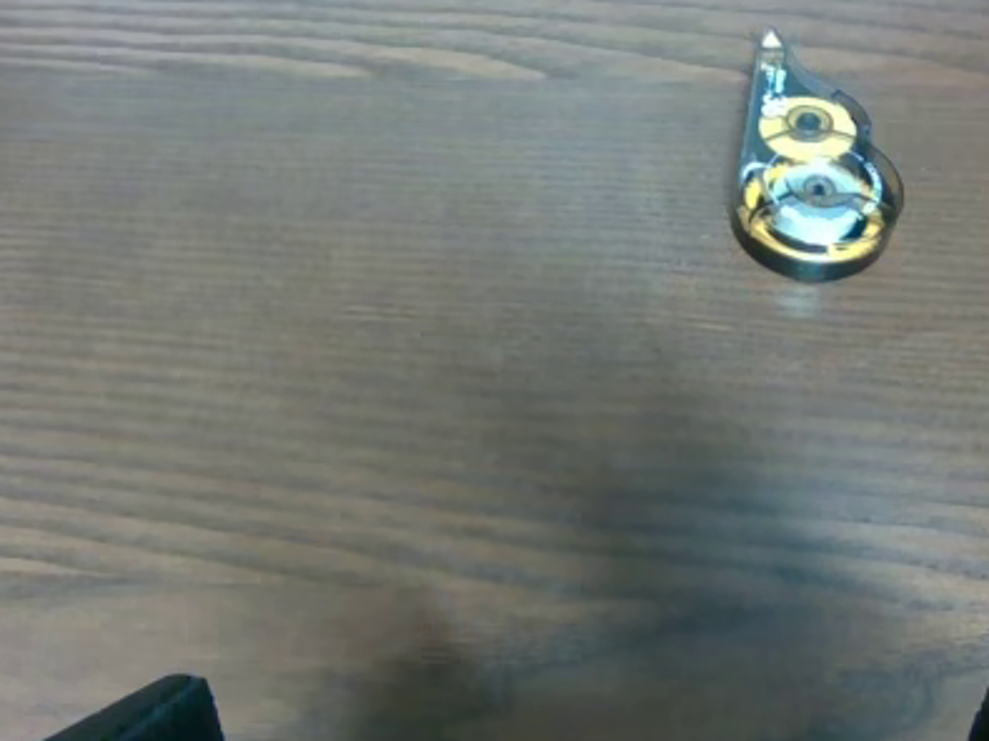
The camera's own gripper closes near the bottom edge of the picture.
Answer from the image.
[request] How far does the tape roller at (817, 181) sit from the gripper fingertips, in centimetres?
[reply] 18.4
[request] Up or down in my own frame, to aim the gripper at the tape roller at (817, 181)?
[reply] up
